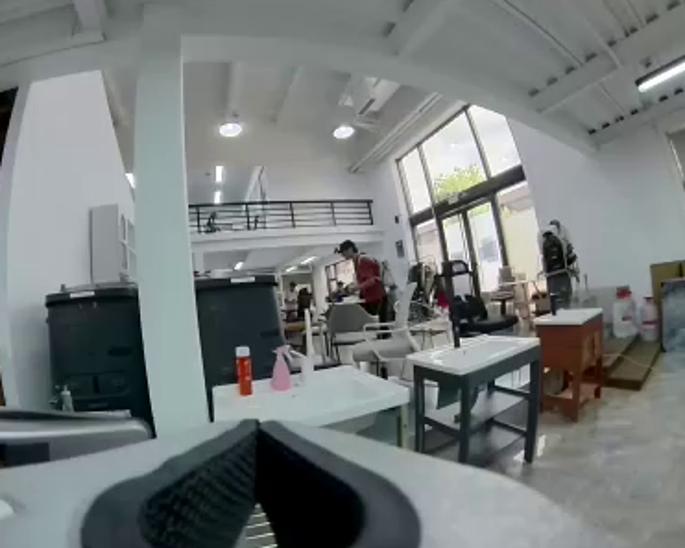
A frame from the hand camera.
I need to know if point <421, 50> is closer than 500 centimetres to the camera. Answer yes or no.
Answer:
Yes.
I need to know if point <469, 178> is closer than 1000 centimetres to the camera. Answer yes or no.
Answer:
Yes.
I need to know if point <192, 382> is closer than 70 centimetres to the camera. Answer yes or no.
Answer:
No.
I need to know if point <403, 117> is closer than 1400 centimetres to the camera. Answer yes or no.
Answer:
Yes.
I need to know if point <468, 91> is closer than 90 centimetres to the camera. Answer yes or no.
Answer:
No.
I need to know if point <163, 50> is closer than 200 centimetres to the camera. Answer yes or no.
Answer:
Yes.
